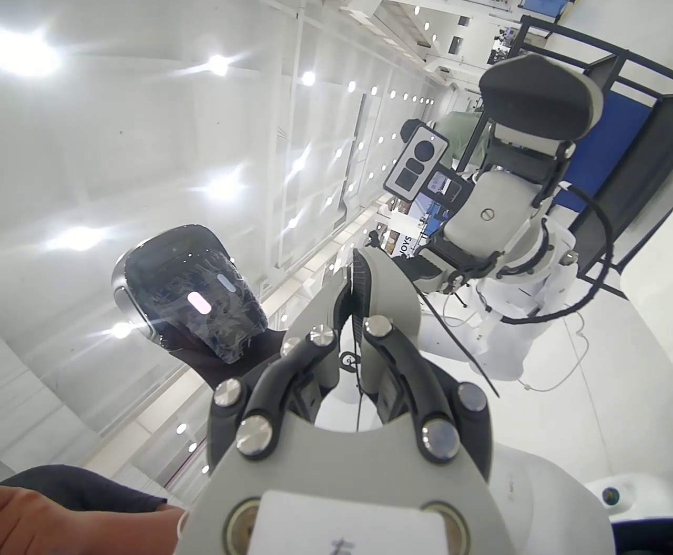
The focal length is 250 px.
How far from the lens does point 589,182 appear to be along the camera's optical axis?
1.28 metres

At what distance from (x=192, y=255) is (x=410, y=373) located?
1.298 feet

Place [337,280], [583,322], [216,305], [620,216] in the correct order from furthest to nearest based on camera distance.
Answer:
[583,322], [620,216], [216,305], [337,280]

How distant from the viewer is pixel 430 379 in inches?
2.76

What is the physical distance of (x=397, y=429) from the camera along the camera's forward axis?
6.2cm

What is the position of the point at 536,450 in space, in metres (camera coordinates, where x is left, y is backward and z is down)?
(-1.093, -1.356, 1.048)

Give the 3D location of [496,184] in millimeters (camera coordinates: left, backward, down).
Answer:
(-103, -168, -55)

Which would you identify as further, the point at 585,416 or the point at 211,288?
the point at 585,416

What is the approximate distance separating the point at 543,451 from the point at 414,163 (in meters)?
1.86

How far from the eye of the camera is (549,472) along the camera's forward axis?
15.47 inches

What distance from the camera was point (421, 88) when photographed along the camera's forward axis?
22.191 ft

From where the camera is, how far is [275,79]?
379.4cm

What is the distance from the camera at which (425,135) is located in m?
0.23

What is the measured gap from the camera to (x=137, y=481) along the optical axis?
3.41 metres

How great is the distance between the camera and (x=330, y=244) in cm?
708.8

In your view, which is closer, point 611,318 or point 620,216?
point 620,216

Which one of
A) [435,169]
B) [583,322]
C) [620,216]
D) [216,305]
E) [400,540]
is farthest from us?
[583,322]

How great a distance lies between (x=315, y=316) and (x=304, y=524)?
0.06m

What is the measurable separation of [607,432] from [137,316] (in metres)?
1.76

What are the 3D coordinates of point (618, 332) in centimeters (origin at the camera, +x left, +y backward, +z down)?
(-144.8, -125.1, 34.9)

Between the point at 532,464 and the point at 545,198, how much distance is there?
497mm

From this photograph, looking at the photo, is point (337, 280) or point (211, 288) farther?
point (211, 288)

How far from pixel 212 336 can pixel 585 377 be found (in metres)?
1.87
